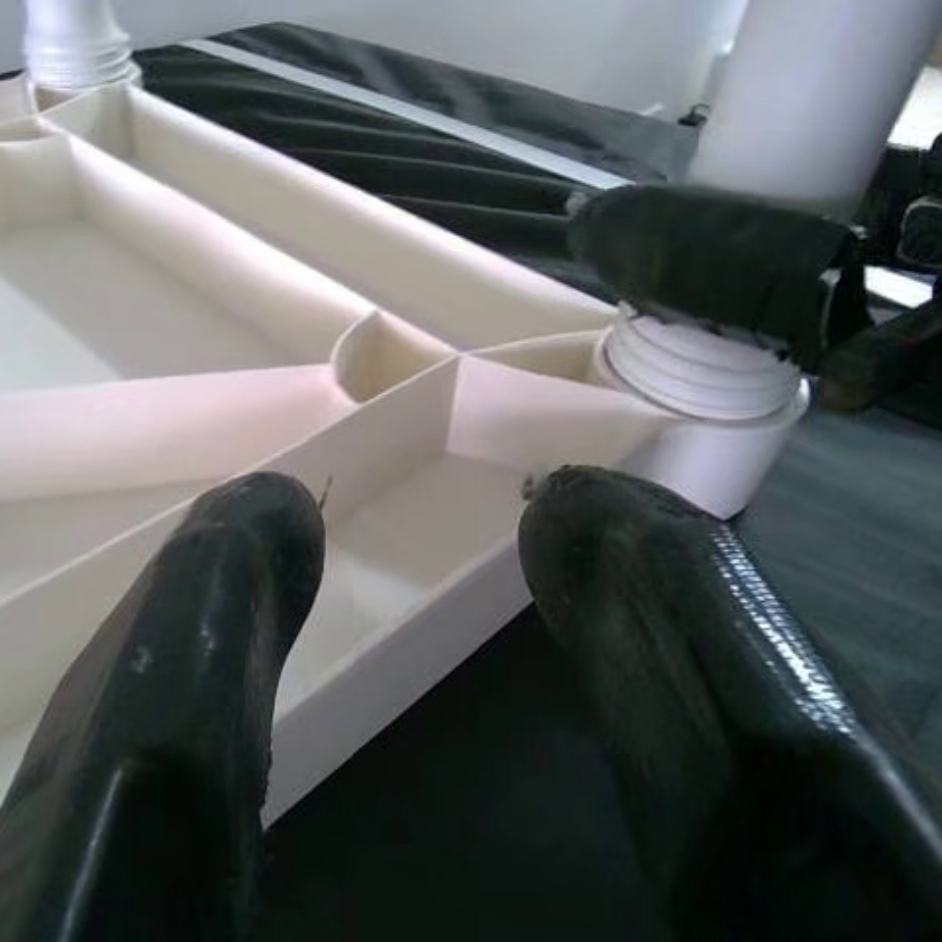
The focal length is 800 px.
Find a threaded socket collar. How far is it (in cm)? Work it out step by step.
Location: (695, 373)
Edges: (605, 344), (787, 401)
Apparent size = √((787 − 605)² + (401 − 344)²) = 191 px
Physical size ≈ 4.4 cm
Depth = focal length × physical size / apparent size = 800 × 4.4 / 191 = 18.4 cm
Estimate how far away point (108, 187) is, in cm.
28.6
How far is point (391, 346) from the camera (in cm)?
21.7
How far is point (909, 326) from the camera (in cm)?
16.7
